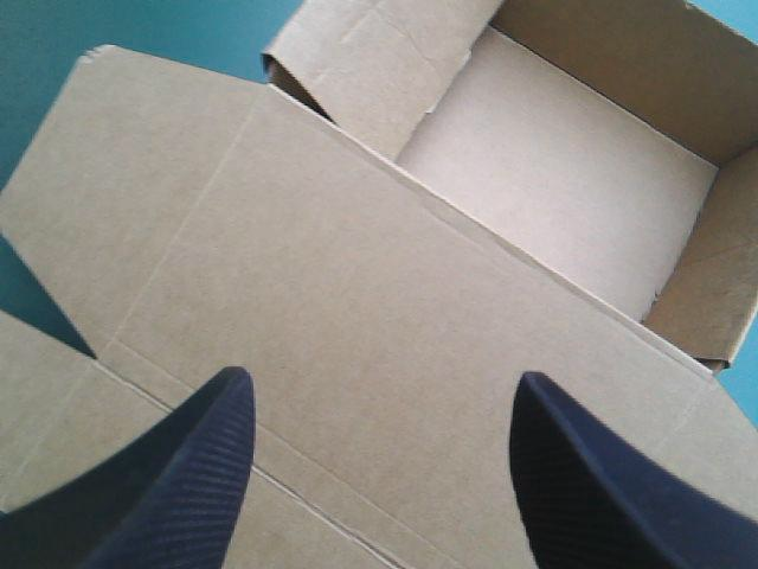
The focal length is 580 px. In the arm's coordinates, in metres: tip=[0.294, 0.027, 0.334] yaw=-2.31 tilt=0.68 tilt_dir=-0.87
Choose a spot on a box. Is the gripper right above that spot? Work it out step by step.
Box: at (204, 224)
Where the gripper would land: (336, 433)
Gap right in the image ≈ -0.079 m
Gap up in the image ≈ 0.109 m
Image right, in the arm's axes = (cos(yaw), sin(yaw)) = (cos(-2.31), sin(-2.31)) = (-0.674, -0.739)
Image up, in the arm's axes = (-sin(yaw), cos(yaw)) = (0.739, -0.674)
Move = gap right * image right + gap up * image up = -0.079 * (-0.674, -0.739) + 0.109 * (0.739, -0.674) = (0.134, -0.015) m
Target = tip + move = (0.294, 0.027) + (0.134, -0.015) = (0.428, 0.012) m
Distance to move = sqrt(0.134^2 + (-0.015)^2) = 0.135 m
Lined up (within 0.02 m)? 0.135 >= 0.02, so no
